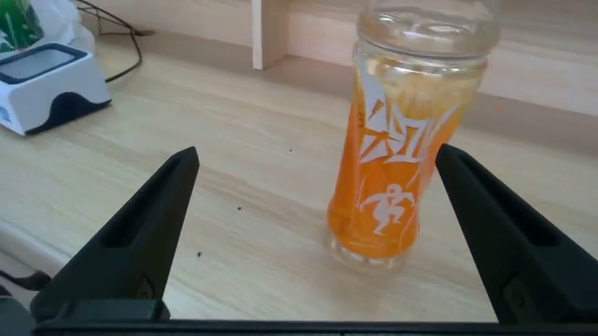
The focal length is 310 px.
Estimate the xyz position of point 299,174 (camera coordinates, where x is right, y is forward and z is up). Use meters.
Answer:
(0.004, 0.330, -0.008)

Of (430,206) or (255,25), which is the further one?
(255,25)

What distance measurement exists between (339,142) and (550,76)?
340mm

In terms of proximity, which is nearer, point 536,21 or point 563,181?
point 563,181

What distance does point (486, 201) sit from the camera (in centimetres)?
9.1

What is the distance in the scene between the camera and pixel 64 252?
0.819 feet

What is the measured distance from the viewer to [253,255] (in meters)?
0.250

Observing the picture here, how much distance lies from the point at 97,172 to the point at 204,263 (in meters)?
0.176

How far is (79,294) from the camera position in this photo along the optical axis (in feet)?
0.206

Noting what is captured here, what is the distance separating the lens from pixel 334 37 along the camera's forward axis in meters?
0.553

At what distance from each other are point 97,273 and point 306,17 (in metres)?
0.576

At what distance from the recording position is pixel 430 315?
0.211m

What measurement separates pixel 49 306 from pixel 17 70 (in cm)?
45.1

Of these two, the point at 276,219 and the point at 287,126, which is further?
the point at 287,126

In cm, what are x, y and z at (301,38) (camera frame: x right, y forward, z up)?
(1.0, 58.5, 24.7)

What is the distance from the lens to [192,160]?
11.5 cm

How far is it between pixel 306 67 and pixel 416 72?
0.446m

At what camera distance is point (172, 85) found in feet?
1.620

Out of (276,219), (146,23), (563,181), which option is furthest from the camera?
(146,23)

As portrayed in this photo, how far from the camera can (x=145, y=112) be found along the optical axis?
0.425m

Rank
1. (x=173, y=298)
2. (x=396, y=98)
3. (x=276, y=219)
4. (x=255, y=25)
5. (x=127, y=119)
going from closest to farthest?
1. (x=396, y=98)
2. (x=173, y=298)
3. (x=276, y=219)
4. (x=127, y=119)
5. (x=255, y=25)

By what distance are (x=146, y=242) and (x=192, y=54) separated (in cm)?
60.5

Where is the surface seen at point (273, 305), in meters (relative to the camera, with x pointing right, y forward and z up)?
(-0.016, 0.218, -0.100)
